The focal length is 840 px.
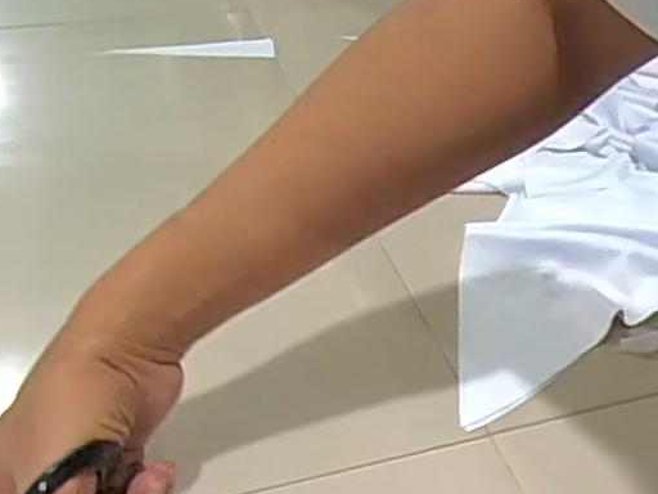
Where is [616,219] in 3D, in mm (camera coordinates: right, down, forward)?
(215, -21, 625)

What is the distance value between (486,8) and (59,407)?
24.3 centimetres

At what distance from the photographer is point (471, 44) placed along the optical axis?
0.357m

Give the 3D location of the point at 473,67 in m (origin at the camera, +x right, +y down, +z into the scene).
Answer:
(0.062, -0.077, 0.357)

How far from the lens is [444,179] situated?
15.35 inches

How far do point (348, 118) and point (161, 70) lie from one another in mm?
502

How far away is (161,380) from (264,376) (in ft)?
0.469

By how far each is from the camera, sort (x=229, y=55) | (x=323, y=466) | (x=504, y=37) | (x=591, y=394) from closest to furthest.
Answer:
(x=504, y=37), (x=323, y=466), (x=591, y=394), (x=229, y=55)

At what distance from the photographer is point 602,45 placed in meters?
0.357

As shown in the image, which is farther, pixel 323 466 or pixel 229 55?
pixel 229 55

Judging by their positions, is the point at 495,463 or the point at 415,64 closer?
the point at 415,64

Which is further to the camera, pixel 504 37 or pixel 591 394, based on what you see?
pixel 591 394

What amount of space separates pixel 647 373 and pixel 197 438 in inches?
11.24

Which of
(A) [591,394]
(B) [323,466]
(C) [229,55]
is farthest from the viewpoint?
(C) [229,55]

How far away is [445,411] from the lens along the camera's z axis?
0.500m

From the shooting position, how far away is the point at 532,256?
0.603 metres

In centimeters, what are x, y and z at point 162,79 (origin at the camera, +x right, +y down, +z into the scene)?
(-16.2, -16.4, 82.1)

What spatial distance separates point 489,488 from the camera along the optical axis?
46.1 centimetres

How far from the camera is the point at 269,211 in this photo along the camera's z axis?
366 mm

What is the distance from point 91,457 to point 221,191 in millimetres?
123

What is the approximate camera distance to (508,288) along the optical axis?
0.589 meters

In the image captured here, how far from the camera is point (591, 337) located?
55.7cm

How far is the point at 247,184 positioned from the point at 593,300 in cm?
31.6
